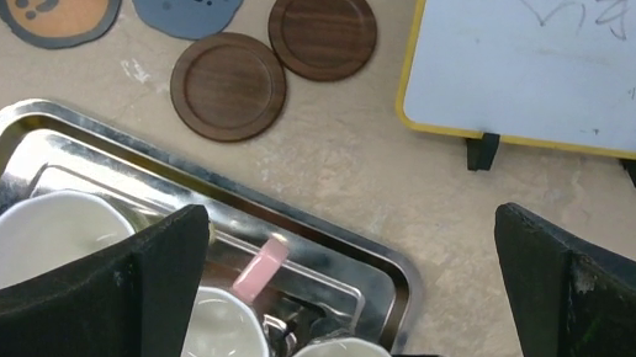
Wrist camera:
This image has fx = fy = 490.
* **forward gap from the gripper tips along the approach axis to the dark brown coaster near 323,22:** 26.3 cm
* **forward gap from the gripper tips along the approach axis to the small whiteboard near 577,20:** 22.1 cm
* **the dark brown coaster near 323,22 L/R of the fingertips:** left
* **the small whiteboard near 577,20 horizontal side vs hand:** right
